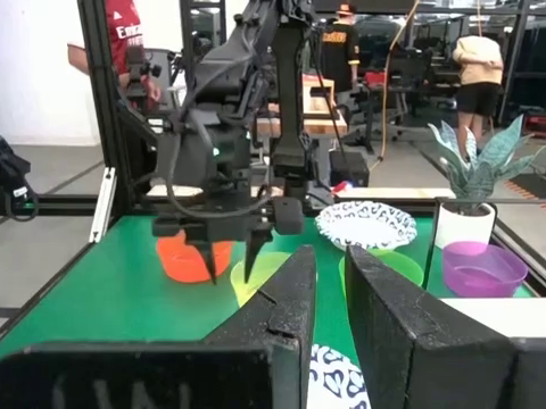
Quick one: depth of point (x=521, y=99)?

About 331.7 cm from the camera.

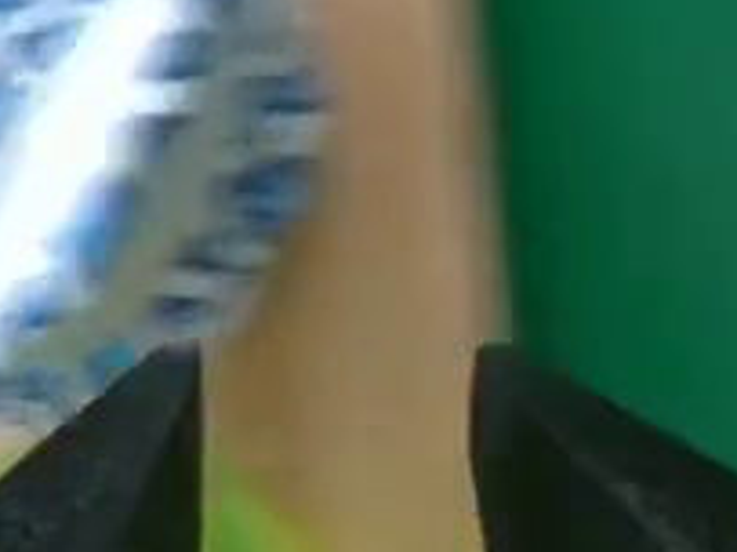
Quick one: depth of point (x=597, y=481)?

About 8.0 cm from the camera.

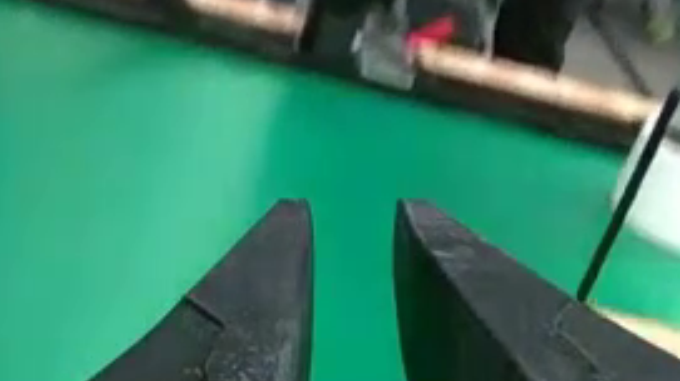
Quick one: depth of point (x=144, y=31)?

About 71.2 cm from the camera.

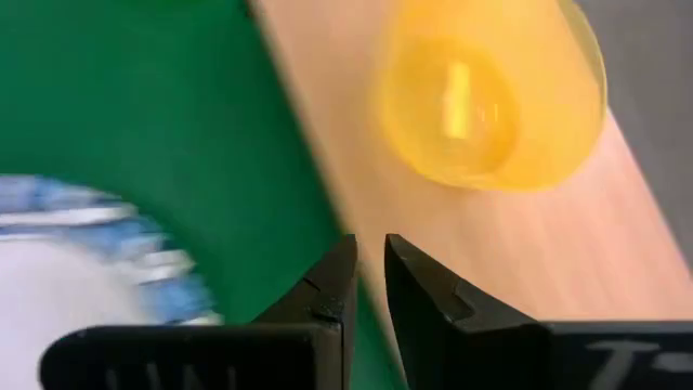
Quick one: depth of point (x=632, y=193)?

About 20.4 cm from the camera.

